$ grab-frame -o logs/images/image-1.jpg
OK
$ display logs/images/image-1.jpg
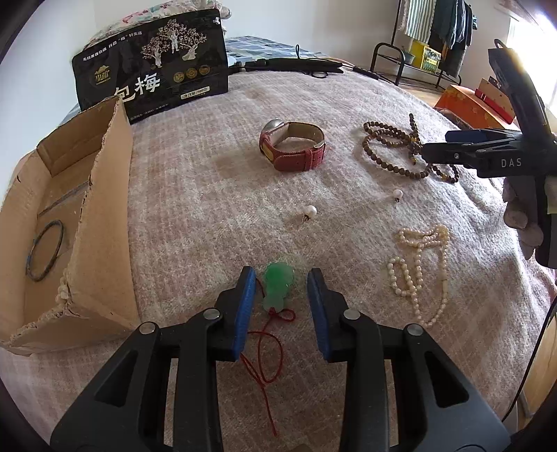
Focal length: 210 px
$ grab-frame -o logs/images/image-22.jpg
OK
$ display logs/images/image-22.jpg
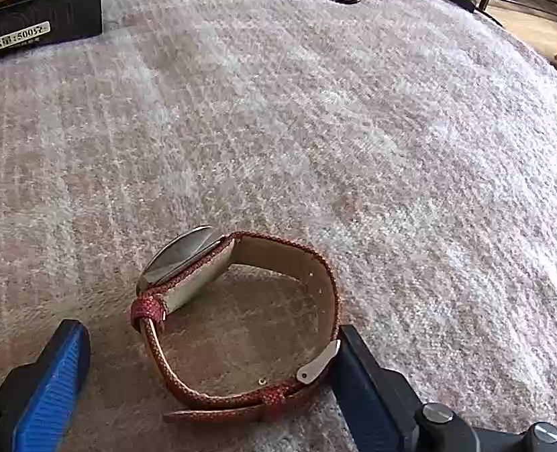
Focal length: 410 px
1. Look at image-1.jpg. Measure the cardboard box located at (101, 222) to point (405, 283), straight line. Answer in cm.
18.9cm
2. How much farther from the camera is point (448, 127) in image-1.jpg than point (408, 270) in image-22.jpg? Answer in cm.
13.0cm
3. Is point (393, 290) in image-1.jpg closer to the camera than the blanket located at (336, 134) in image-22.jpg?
yes
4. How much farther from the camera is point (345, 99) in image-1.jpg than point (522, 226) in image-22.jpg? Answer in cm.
10.6cm
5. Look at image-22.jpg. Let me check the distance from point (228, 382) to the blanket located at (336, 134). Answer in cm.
12.0cm
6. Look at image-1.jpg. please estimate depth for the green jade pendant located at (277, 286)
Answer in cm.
11.9cm
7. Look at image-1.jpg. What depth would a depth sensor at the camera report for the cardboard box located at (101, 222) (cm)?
8.7cm
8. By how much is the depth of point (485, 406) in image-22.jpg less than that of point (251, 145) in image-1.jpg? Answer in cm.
7.6cm
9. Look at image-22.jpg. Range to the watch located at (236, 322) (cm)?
12.6cm
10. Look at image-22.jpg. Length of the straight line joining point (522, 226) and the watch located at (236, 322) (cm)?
14.6cm
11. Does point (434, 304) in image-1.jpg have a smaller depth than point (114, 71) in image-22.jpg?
yes
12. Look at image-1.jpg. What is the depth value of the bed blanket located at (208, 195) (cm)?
15.9cm
